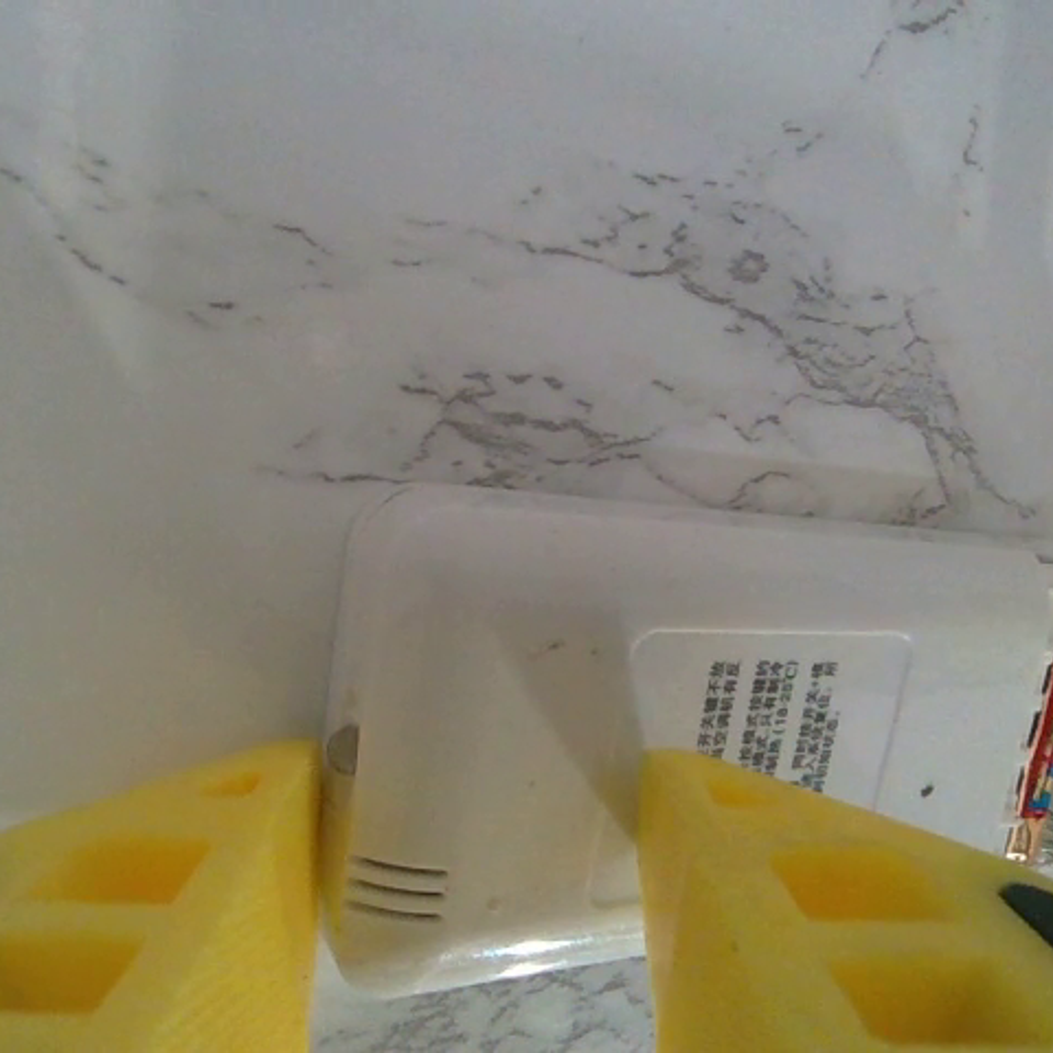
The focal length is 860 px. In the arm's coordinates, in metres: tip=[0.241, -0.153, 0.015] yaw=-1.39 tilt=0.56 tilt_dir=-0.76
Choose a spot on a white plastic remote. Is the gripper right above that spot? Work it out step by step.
White plastic remote: pixel (503, 659)
Going straight down, the gripper lands at: (486, 790)
Offset right in the image ≈ -0.004 m
Offset up in the image ≈ 0.019 m
Image right, in the arm's axes = (cos(yaw), sin(yaw)) = (cos(-1.39), sin(-1.39)) = (0.180, -0.984)
Image up, in the arm's axes = (-sin(yaw), cos(yaw)) = (0.984, 0.180)
Move = offset right × image right + offset up × image up = -0.004 × (0.180, -0.984) + 0.019 × (0.984, 0.180) = (0.018, 0.007) m
New position = tip + move = (0.241, -0.153) + (0.018, 0.007) = (0.259, -0.146) m
Distance to move = √(0.018² + 0.007²) = 0.019 m
Lined up (within 0.02 m)? 0.019 < 0.02, so yes
